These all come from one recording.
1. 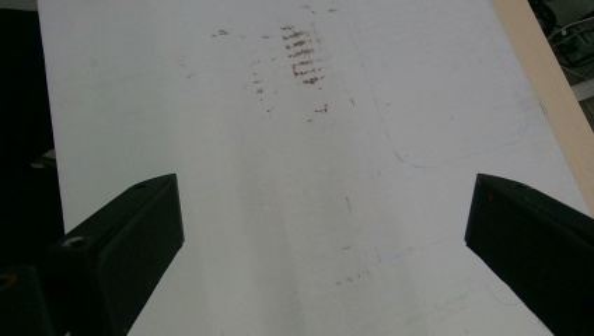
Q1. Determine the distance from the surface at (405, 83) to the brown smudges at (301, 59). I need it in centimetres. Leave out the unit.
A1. 11.7

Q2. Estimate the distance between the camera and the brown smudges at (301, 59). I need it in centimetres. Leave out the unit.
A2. 31.9

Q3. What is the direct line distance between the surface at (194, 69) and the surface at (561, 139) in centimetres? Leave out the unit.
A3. 42.9

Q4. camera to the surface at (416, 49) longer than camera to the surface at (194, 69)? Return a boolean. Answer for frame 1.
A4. true

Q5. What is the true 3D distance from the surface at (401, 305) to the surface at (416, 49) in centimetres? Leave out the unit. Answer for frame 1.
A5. 27.3

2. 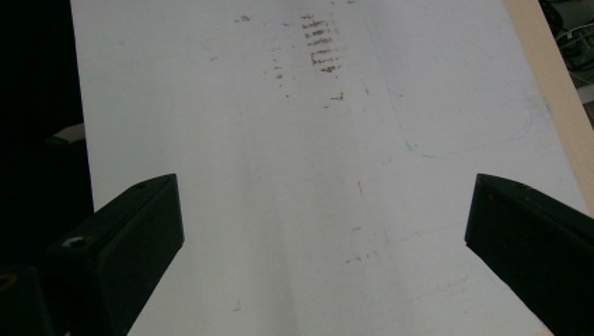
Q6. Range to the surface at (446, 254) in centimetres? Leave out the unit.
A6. 30.5

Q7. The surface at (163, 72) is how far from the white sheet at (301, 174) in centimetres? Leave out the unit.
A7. 16.7

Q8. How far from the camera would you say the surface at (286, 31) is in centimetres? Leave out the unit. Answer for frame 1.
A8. 32.4

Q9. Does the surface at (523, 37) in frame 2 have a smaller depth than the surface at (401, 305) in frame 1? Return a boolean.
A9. false

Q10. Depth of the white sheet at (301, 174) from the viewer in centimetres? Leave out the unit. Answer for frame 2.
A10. 29.6

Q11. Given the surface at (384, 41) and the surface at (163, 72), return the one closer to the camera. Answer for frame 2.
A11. surface at (163, 72)

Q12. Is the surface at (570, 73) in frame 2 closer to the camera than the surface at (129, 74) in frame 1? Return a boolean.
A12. false

